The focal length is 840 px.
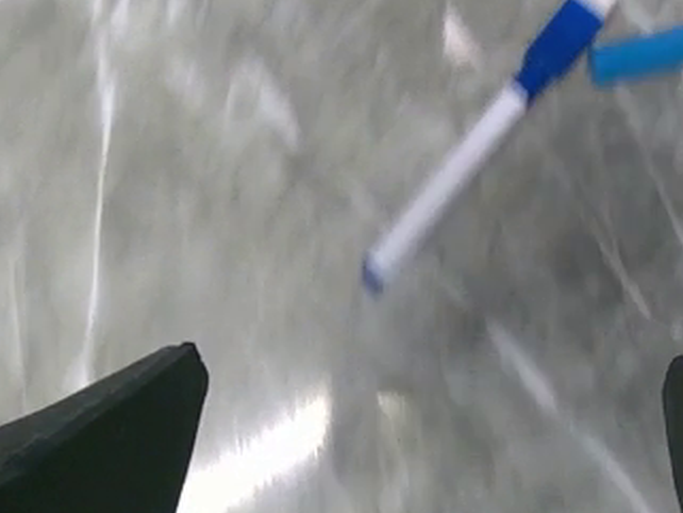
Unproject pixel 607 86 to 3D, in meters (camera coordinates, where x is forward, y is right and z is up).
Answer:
(0.244, 0.080, 0.052)

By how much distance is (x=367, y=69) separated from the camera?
0.256 metres

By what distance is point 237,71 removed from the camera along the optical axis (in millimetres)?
263

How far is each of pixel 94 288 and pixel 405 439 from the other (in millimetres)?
105

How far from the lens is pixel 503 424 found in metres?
0.244

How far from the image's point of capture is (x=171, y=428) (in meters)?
0.139

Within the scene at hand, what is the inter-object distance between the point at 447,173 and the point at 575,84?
0.047 meters

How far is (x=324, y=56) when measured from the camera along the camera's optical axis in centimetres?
25.9

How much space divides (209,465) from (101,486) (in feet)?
0.484

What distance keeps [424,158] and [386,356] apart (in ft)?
0.199

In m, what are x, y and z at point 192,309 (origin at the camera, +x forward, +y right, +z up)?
(0.262, -0.044, -0.016)

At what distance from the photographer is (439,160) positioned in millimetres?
251

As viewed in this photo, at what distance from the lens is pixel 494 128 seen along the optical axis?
24.5 cm

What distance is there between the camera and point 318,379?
25.4cm

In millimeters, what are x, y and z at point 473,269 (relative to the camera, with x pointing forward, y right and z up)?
(248, 40, -4)

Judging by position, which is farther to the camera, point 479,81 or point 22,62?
point 22,62

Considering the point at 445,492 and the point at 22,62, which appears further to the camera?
the point at 22,62

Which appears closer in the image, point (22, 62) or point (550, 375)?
point (550, 375)

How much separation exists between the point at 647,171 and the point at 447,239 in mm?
64

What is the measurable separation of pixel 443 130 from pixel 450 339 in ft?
0.206

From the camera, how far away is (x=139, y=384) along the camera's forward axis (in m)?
0.129
